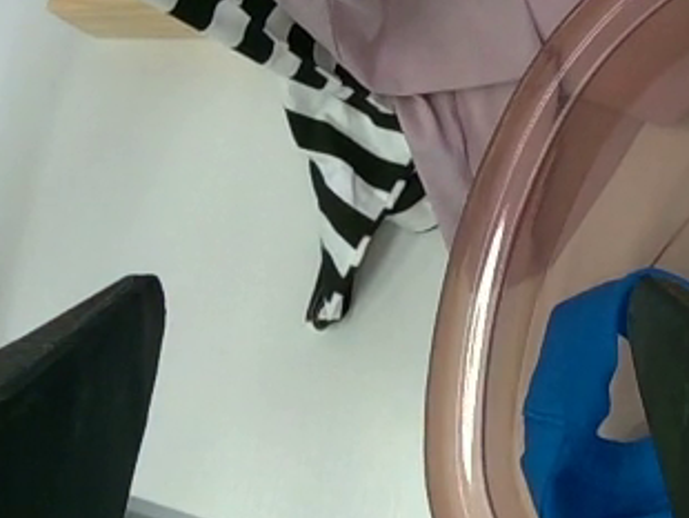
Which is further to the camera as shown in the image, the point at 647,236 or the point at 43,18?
the point at 43,18

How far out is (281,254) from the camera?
564 millimetres

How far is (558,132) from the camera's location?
377mm

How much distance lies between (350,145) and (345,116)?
19mm

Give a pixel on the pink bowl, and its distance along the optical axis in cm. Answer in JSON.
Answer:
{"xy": [496, 234], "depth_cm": 38.0}

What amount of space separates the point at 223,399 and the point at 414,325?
0.138 metres

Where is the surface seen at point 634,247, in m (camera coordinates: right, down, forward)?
(0.141, -0.005, 0.415)

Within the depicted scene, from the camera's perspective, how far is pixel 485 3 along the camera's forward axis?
0.455 m

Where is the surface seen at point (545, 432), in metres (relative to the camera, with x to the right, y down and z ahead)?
(0.088, 0.075, 0.384)

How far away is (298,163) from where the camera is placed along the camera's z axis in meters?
0.572

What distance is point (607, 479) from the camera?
15.11 inches

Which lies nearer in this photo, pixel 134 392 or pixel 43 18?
pixel 134 392

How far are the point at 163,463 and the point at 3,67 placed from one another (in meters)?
0.383

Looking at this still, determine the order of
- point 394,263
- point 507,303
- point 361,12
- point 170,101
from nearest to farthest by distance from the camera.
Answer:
1. point 507,303
2. point 361,12
3. point 394,263
4. point 170,101

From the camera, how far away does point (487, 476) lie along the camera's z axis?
15.04 inches

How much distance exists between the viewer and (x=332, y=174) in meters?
0.510

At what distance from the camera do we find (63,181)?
680 millimetres

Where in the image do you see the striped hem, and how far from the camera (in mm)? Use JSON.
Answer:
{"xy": [352, 201], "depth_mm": 500}

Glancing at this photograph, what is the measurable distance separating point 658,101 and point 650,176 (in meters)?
0.039
